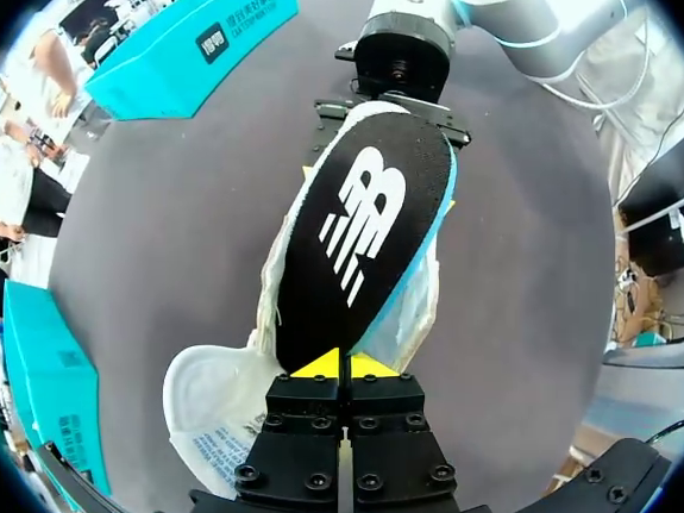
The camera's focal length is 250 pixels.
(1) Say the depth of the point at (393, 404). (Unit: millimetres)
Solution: 70 millimetres.
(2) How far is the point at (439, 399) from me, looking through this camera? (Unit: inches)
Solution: 7.3 inches.
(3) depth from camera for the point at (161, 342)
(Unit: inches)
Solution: 8.5 inches.
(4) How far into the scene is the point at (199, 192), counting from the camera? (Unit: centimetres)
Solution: 25.0 centimetres.
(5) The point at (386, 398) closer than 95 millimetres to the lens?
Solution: Yes.
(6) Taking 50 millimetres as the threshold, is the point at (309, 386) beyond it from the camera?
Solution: Yes.
